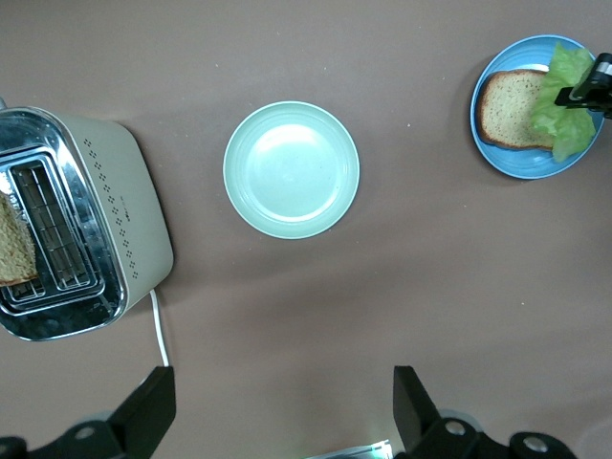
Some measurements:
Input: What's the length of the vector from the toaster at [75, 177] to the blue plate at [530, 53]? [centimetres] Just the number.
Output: 61.4
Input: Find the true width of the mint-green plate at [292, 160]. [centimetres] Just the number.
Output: 19.7
